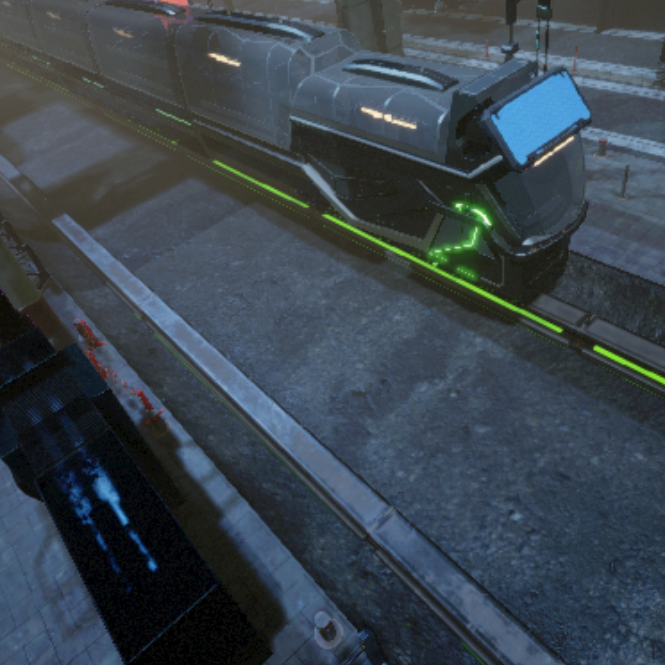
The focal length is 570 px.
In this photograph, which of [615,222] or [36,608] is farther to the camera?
[615,222]

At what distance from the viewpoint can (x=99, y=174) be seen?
85.4 ft

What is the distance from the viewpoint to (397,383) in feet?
45.5

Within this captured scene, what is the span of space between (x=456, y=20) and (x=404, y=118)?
824 inches

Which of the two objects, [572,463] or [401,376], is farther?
[401,376]

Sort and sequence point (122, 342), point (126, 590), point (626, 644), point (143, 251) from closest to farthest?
1. point (126, 590)
2. point (626, 644)
3. point (122, 342)
4. point (143, 251)

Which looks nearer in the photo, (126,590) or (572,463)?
(126,590)

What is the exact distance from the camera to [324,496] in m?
11.8

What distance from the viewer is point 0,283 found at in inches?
568

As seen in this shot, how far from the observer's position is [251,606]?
9637 millimetres

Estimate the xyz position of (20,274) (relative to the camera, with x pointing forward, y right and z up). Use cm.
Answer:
(1465, -796, 152)

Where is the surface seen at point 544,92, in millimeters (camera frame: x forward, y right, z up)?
(11206, 4247, 4831)

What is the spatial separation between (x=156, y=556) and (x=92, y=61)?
28388 mm

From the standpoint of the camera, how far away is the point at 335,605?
940 cm

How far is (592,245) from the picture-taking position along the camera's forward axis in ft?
47.5

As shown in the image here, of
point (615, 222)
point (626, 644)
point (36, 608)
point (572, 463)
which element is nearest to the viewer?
point (626, 644)

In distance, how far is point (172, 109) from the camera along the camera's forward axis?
21885mm

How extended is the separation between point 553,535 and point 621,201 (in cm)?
971

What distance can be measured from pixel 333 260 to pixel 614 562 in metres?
11.2

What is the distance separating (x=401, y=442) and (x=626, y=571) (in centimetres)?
476

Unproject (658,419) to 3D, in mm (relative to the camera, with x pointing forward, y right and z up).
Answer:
(11869, 6770, -1770)

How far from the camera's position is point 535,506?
36.3 feet

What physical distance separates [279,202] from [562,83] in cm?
1173
